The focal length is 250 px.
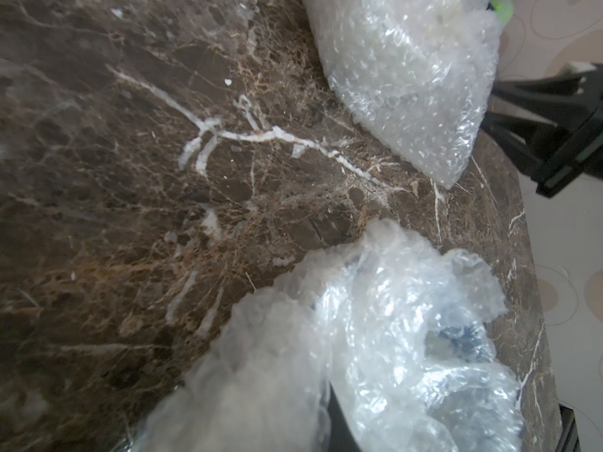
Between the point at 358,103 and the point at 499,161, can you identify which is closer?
the point at 358,103

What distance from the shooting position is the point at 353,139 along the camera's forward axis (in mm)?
202

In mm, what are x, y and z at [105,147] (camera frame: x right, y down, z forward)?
(-84, -31, 102)

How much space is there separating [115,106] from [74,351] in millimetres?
95

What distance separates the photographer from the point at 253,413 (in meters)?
0.068

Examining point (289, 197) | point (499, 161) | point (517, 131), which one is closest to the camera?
point (289, 197)

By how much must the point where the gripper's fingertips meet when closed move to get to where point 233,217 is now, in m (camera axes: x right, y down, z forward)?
(-0.030, -0.054, 0.039)

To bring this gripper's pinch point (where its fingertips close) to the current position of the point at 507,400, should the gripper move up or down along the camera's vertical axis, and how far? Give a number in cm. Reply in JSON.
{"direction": "down", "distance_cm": 3.0}

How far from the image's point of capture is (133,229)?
10.5 centimetres

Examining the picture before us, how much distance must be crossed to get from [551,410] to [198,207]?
577mm

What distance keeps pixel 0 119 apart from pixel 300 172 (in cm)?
13.5

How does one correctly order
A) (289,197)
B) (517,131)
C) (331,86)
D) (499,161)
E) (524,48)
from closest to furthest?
(289,197)
(331,86)
(517,131)
(499,161)
(524,48)

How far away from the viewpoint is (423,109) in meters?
0.165

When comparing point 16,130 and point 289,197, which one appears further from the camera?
point 289,197

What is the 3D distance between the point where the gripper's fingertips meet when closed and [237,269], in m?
0.054

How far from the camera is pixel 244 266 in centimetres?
13.4

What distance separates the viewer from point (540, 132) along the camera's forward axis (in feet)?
0.883

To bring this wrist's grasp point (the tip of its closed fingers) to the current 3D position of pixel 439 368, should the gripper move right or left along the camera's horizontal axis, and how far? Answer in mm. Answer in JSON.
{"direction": "right", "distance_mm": 73}

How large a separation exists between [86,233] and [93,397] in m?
0.059

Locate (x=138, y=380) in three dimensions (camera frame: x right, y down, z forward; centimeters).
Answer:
(-6.7, 6.0, 10.0)

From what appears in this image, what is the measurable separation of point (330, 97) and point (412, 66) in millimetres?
64

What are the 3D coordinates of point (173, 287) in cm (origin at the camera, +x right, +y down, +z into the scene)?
(-5.9, 2.6, 11.2)

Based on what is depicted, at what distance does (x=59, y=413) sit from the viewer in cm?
8.5

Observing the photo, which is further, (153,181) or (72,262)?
(153,181)

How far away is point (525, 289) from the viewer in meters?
0.402

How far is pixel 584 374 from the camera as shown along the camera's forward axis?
0.458 metres

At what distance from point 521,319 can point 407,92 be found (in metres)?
0.380
